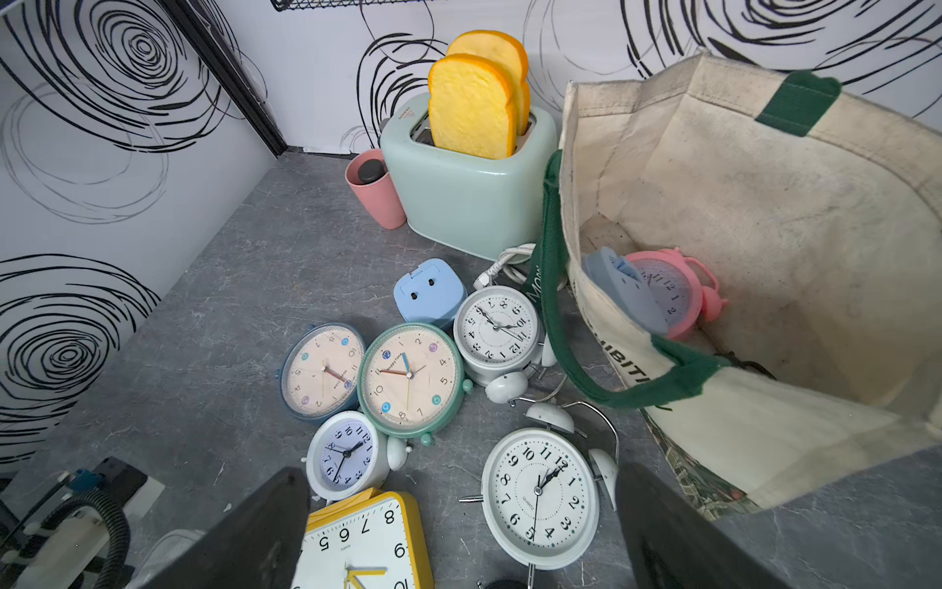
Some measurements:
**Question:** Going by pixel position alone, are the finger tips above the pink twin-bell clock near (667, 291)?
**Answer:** no

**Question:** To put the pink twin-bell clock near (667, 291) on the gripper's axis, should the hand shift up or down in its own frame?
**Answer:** down

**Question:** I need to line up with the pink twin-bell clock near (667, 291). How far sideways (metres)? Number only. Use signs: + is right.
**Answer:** +0.233

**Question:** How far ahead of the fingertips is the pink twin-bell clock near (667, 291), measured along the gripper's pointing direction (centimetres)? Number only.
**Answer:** 27.5

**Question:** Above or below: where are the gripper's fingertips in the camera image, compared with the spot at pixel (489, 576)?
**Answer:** above

